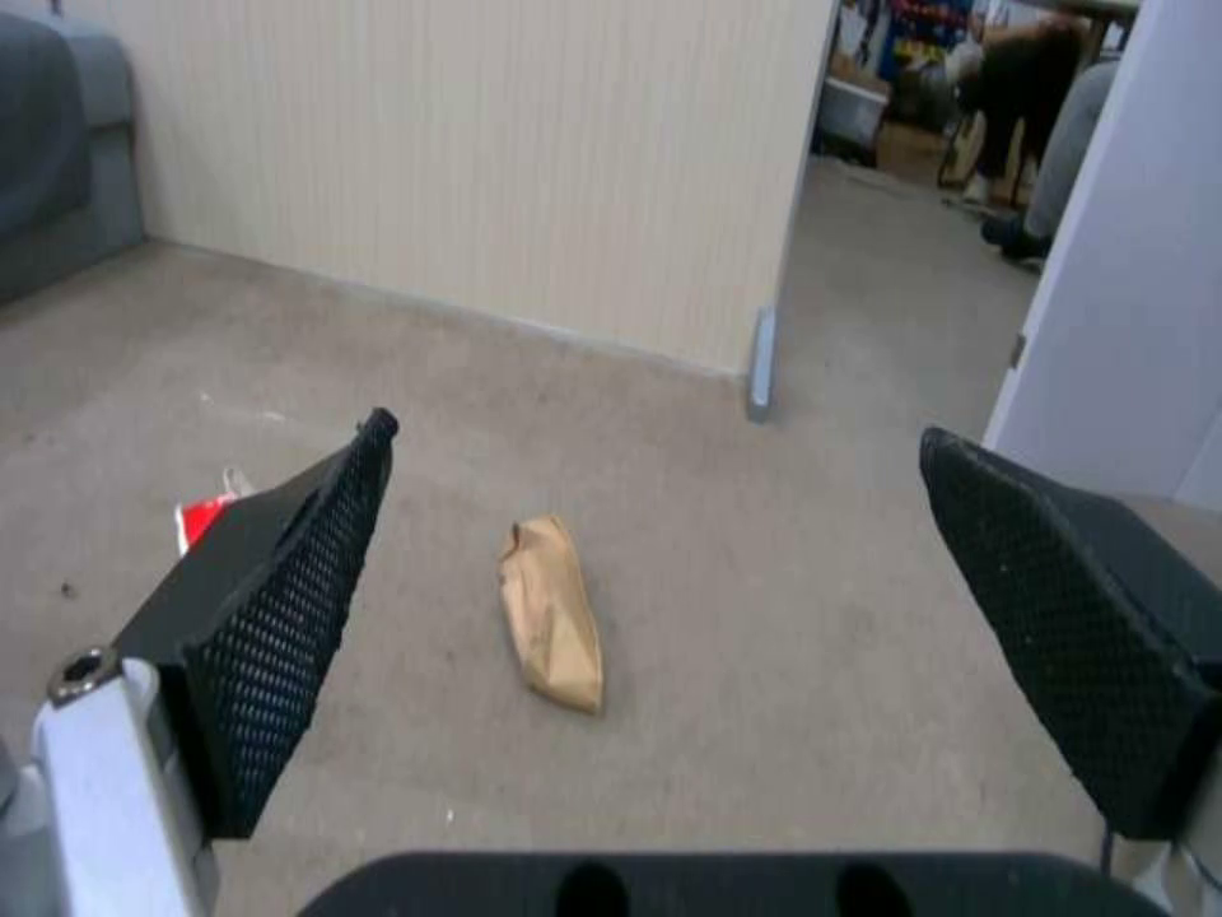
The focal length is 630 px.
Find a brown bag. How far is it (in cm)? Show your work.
Position in the image: (550, 628)
Opposite edges: (509, 631), (592, 609)
Size in the image = √((592 − 509)² + (631 − 609)²) = 86 px
Real size ≈ 8.3 cm
Depth = focal length × real size / size in the image = 630 × 8.3 / 86 = 60.8 cm
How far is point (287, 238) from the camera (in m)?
1.218
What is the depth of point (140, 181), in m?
1.202
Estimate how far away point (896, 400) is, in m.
1.273
